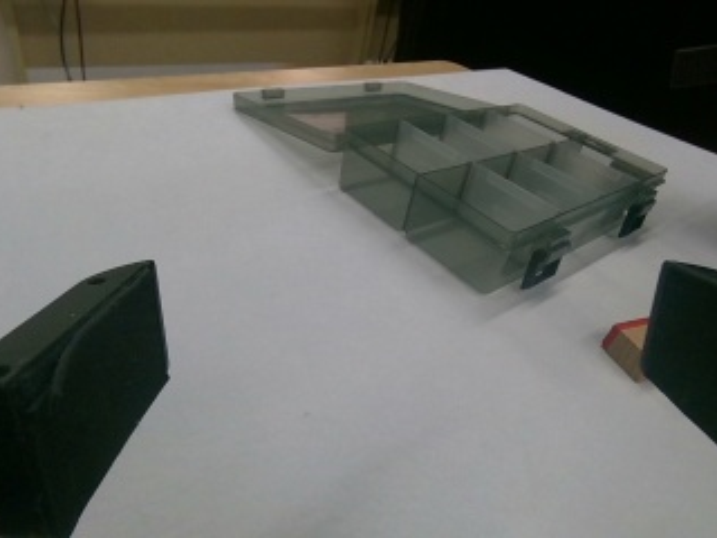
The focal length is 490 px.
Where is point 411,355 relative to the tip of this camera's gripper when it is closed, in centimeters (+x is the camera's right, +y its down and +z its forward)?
(1.5, 3.0, 9.9)

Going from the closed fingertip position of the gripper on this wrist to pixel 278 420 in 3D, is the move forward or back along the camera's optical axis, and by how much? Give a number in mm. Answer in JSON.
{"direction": "forward", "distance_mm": 61}

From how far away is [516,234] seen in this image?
0.23 metres

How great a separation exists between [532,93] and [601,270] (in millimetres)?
380

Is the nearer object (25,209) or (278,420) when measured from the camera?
(278,420)

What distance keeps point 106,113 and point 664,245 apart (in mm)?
409

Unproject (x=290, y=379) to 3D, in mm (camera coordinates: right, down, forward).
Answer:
(-27, 43, 190)

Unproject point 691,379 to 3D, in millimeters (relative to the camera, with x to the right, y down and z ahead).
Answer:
(60, 20, 87)

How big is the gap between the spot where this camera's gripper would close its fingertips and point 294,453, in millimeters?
82

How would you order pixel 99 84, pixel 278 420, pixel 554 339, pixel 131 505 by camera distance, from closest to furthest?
pixel 131 505
pixel 278 420
pixel 554 339
pixel 99 84

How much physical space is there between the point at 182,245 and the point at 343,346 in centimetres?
10.0

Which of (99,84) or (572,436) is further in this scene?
(99,84)

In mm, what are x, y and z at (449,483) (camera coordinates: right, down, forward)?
(31, 73, 167)

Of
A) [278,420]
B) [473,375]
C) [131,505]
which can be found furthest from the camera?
[473,375]

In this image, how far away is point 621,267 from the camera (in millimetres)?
307

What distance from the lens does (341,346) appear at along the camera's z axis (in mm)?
210

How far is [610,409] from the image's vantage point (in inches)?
8.23

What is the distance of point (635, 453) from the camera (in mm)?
192

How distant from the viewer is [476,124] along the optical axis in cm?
38.3

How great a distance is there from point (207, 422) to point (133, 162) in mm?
199

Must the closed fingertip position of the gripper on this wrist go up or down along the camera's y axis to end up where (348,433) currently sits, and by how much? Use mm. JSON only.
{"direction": "down", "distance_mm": 52}

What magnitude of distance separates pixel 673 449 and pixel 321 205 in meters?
0.21

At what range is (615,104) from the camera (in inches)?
40.43

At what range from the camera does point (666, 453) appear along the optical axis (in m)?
0.20

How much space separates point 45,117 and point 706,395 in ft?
1.27

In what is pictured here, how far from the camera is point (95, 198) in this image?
0.26m

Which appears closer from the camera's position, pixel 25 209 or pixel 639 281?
pixel 25 209
